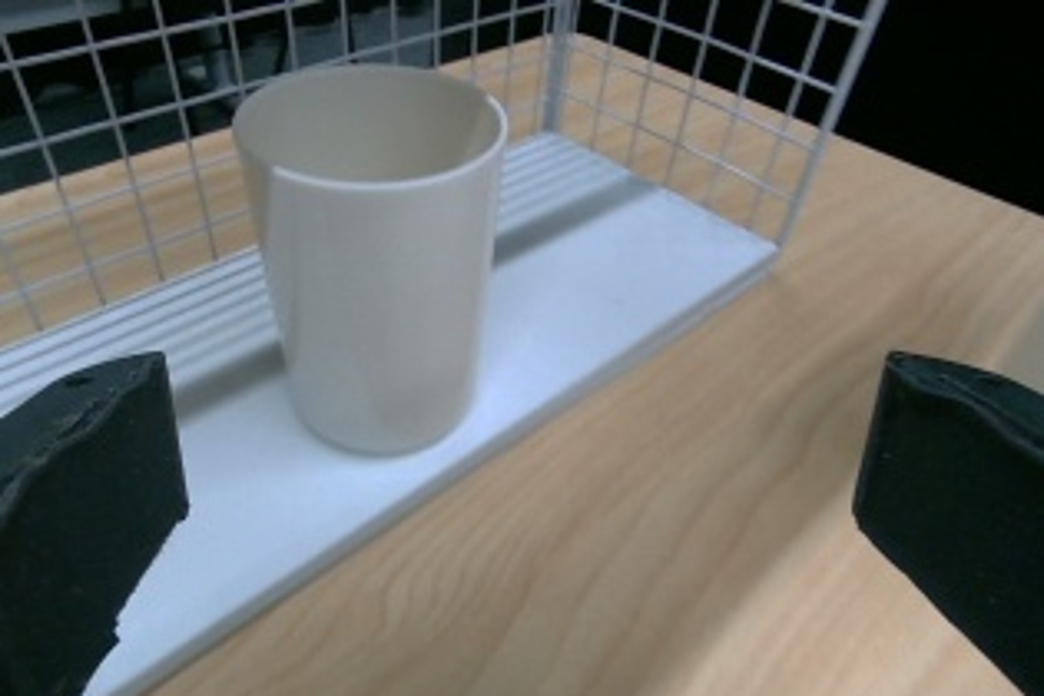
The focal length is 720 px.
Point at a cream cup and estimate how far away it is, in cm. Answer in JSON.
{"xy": [372, 250], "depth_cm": 18.8}
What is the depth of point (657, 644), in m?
0.218
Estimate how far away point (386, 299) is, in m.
0.200
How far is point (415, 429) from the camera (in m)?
0.243
